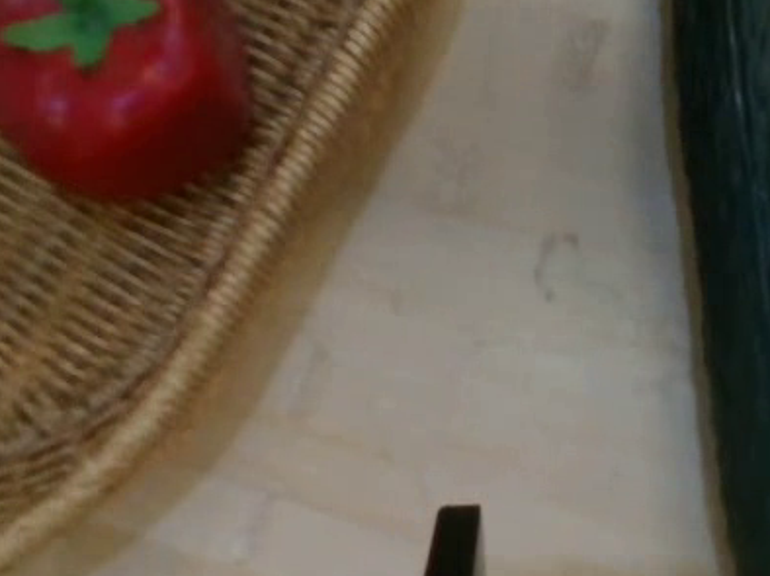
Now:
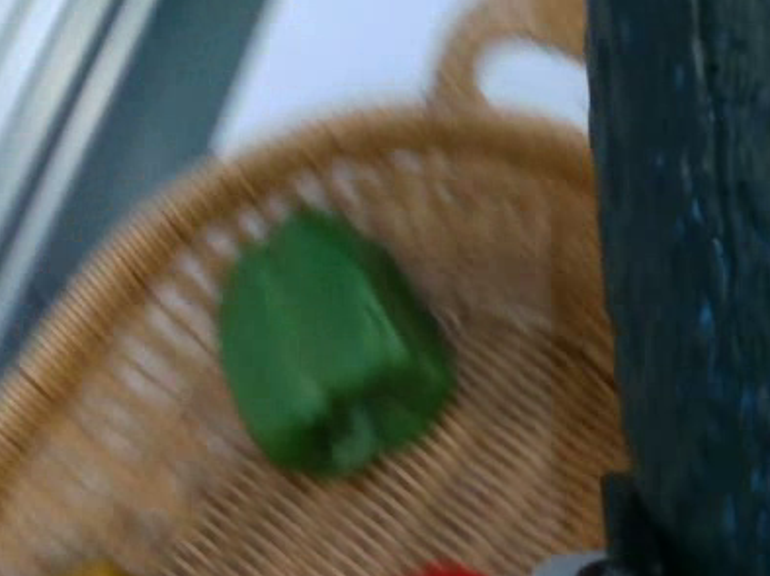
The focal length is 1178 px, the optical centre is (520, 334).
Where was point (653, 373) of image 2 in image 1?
moved
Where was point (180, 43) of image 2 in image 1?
out of view
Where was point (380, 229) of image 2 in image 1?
out of view
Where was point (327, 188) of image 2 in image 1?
out of view
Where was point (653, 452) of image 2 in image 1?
moved
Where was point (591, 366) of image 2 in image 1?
out of view
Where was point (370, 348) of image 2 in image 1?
out of view
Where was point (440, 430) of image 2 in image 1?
out of view
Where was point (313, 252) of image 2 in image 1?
out of view
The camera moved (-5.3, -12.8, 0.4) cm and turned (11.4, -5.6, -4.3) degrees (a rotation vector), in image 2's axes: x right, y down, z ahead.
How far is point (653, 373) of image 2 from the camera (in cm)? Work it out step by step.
In image 1: it moved, so can't triangulate
Depth ~ 15.0 cm
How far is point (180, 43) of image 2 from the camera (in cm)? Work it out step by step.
In image 1: out of view, so can't triangulate
Depth ~ 77.9 cm
